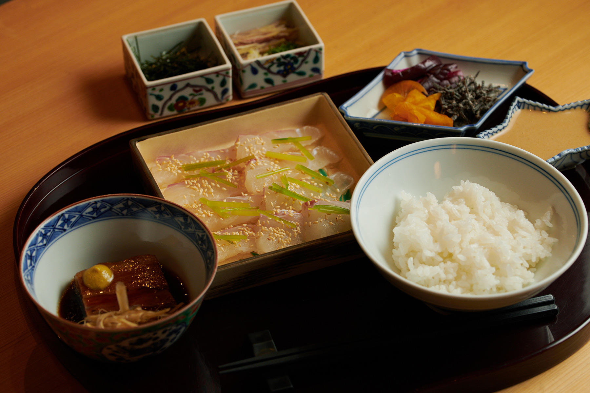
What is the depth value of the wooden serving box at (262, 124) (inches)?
Measured from the camera, the wooden serving box at (262, 124) is 21.5 inches away.
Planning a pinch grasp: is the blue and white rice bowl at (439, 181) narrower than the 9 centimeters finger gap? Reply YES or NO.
NO
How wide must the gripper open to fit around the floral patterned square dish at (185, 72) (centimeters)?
The estimated width of the floral patterned square dish at (185, 72) is 7.3 centimeters.
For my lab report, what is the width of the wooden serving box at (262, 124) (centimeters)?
From the image, the width of the wooden serving box at (262, 124) is estimated at 15.7 centimeters.
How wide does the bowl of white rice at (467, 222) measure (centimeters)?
Width-wise, the bowl of white rice at (467, 222) comes in at 13.7 centimeters.
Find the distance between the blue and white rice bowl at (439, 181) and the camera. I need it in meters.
In camera coordinates, the blue and white rice bowl at (439, 181) has a depth of 0.478 meters.
